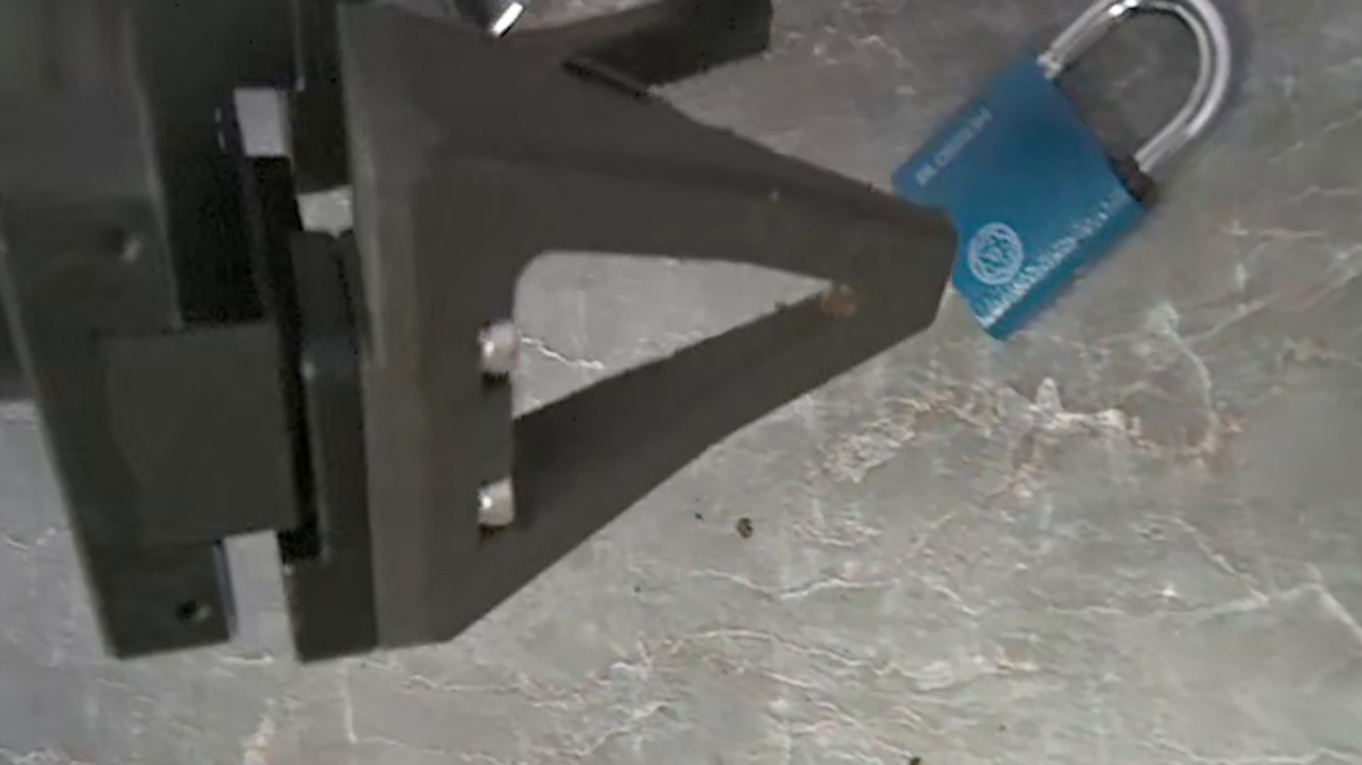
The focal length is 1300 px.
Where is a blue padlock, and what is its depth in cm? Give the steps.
Pixel: (1014, 162)
Edges: (1010, 67), (1140, 212)
Size in pixels = sqrt((1140 - 1010)**2 + (212 - 67)**2) = 195 px
Real size ~ 3.5 cm
Distance = focal length * real size / size in pixels = 1300 * 3.5 / 195 = 23.3 cm
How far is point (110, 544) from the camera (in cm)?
13.1
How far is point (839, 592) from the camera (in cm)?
26.9
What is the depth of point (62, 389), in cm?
11.8
